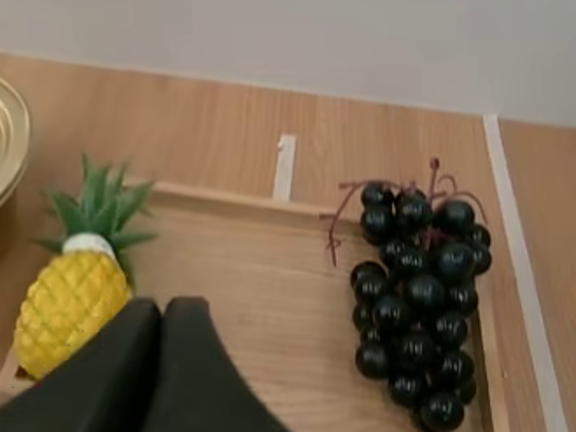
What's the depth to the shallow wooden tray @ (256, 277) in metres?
It's about 0.428 m away.
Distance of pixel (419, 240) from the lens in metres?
Estimated at 0.414 m.
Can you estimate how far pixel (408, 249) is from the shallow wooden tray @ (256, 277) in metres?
It comes to 0.097 m.
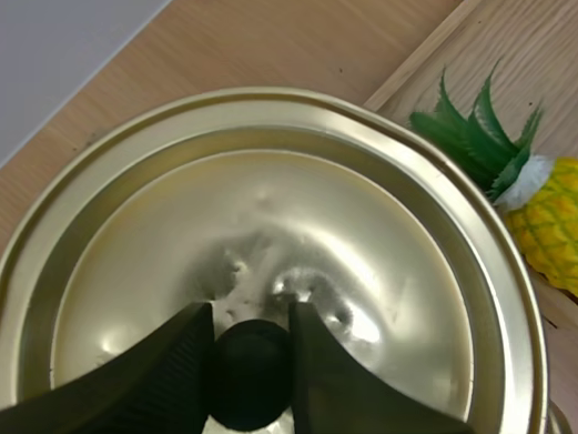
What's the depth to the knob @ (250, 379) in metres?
It's about 0.115 m away.
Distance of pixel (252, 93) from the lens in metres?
Estimated at 0.140 m.
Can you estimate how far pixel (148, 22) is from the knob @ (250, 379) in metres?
It comes to 0.249 m.
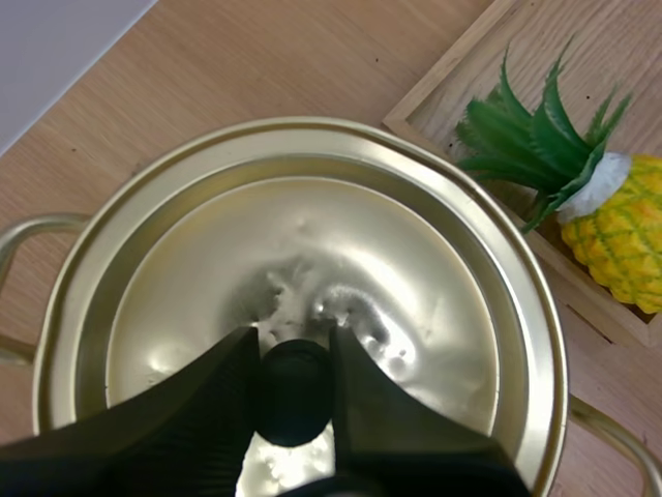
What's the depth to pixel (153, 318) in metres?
It's about 0.142 m away.
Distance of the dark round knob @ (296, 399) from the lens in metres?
Estimated at 0.115 m.
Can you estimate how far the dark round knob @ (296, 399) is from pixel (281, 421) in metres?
It comes to 0.008 m.
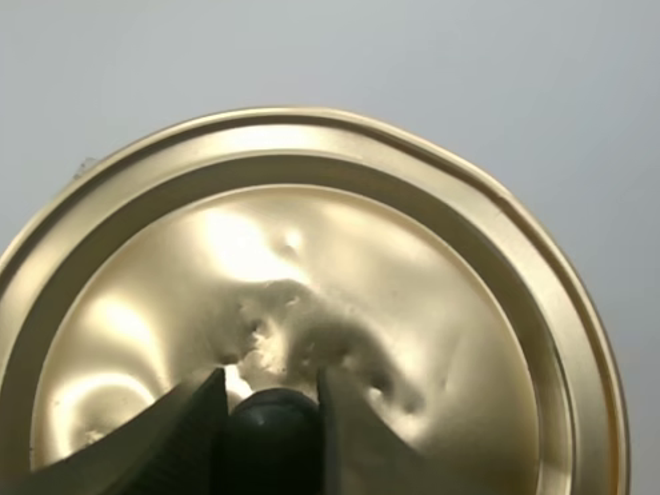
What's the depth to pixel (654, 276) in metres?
It's about 0.272 m away.
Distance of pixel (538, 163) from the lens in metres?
Estimated at 0.291 m.
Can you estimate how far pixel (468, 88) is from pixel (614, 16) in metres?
It comes to 0.099 m.
